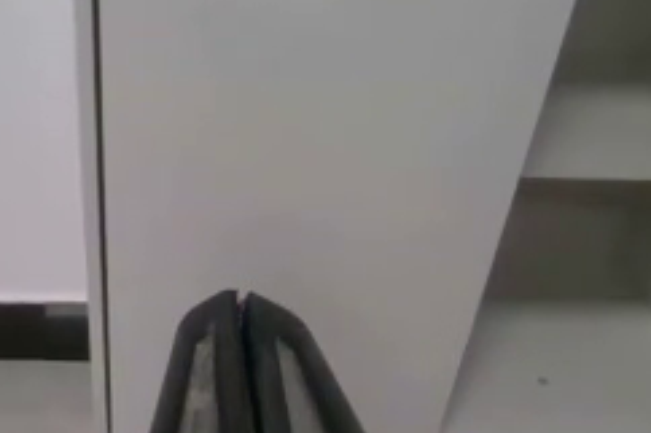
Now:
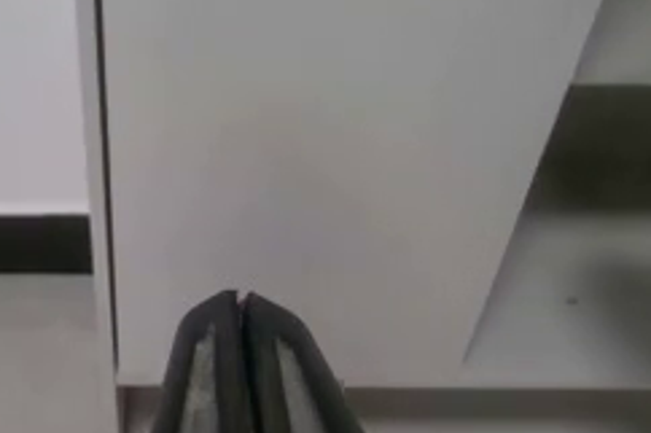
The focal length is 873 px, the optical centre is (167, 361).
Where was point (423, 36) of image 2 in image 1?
[389, 130]
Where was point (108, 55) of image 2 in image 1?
[108, 145]
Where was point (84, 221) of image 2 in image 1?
[83, 303]
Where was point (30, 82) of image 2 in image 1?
[33, 179]
